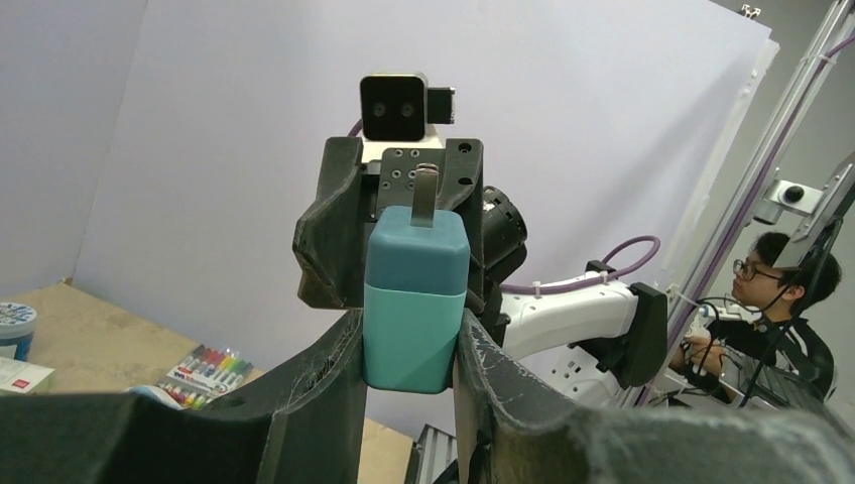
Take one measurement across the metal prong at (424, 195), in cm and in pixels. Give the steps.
Actual span ≈ 1.8 cm
Edges: (423, 226), (427, 164)
Apparent span = √((427 − 423)² + (226 − 164)²) = 62 px
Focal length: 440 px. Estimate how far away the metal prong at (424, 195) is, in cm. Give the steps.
Depth = focal length × actual span ÷ apparent span = 440 × 1.8 ÷ 62 = 12.8 cm
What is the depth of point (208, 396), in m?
0.643
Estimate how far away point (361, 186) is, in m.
0.265
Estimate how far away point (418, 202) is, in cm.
11.9
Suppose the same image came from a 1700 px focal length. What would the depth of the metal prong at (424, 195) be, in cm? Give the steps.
Depth = focal length × actual span ÷ apparent span = 1700 × 1.8 ÷ 62 = 49.4 cm
